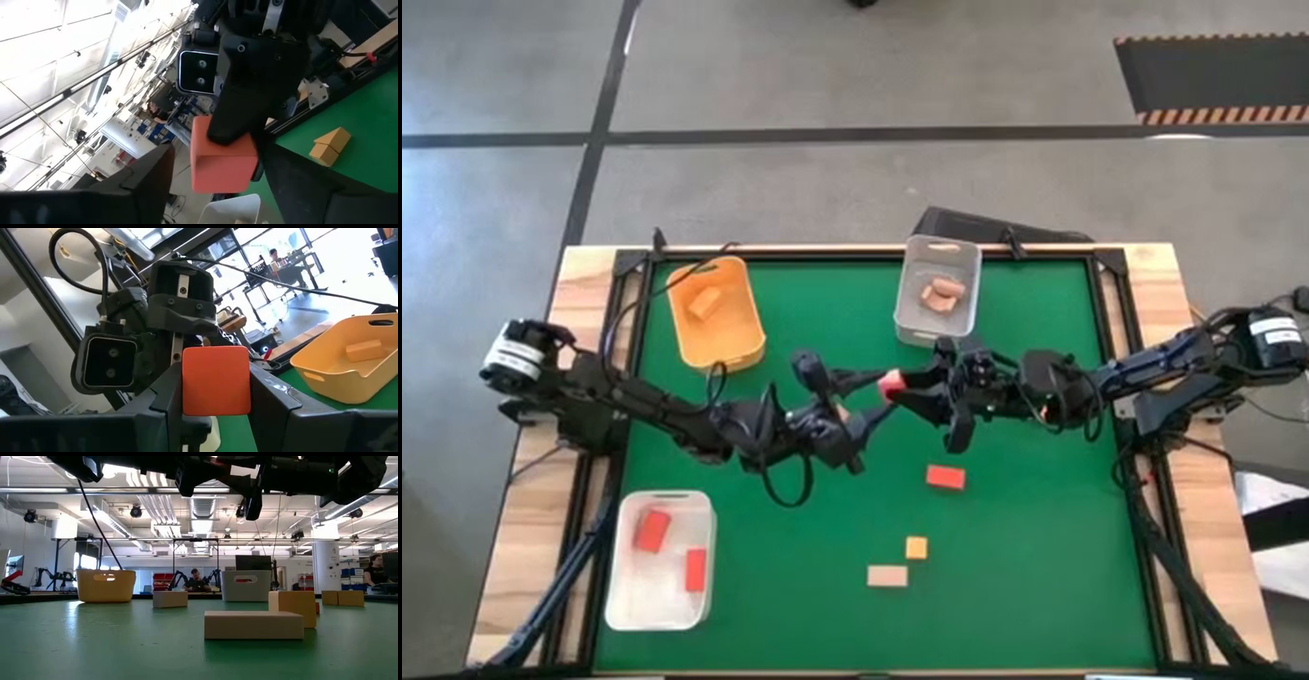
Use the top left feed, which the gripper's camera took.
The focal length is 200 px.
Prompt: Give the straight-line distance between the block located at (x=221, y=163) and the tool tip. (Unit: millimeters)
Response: 14 mm

